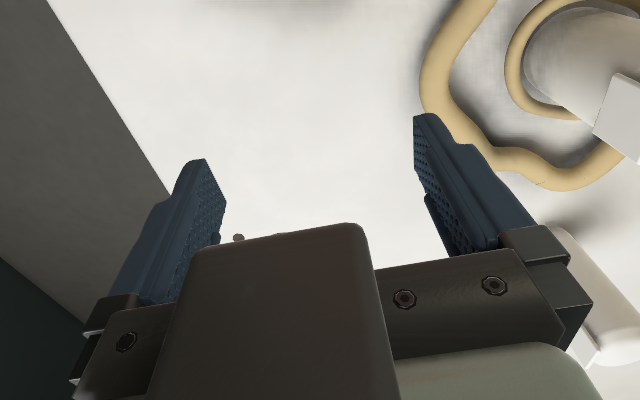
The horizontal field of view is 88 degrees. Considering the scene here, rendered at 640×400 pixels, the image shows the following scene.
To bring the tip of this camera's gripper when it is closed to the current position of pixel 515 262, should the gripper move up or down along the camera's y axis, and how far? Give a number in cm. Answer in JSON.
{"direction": "down", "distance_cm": 3.1}

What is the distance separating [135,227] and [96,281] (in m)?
0.47

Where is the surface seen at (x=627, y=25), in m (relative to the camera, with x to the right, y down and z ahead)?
(0.209, -0.119, 0.225)

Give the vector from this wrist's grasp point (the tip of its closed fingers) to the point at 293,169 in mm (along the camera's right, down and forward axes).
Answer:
(-26, -16, 212)

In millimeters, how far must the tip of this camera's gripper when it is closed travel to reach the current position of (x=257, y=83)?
182

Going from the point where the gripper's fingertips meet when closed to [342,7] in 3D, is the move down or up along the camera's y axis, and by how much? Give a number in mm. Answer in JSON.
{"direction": "up", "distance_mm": 139}

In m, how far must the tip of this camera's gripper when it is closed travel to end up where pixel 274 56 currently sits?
0.18

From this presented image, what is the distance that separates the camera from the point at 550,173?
350 mm

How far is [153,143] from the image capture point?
341 millimetres

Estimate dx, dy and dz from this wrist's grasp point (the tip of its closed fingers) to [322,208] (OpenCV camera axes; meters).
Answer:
(0.007, 0.028, 0.250)

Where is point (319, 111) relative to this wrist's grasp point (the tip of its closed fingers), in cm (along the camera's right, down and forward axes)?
(0.3, -7.0, 16.9)

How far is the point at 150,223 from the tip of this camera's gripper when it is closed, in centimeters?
7.4

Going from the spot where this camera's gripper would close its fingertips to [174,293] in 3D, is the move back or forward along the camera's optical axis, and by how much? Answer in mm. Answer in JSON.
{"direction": "back", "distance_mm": 49}

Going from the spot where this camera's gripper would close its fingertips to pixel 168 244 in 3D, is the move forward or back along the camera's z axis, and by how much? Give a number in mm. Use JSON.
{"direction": "back", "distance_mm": 46}

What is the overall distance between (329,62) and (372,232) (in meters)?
0.23

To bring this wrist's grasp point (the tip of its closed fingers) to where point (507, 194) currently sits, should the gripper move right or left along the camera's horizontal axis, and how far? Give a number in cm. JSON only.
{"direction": "right", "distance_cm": 5.9}

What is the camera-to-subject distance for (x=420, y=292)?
0.222 feet

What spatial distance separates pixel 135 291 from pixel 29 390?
80.06 inches

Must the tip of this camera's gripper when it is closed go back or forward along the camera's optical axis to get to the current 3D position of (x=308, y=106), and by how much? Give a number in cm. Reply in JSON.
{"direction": "forward", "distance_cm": 16.6}

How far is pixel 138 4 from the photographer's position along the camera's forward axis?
0.861ft
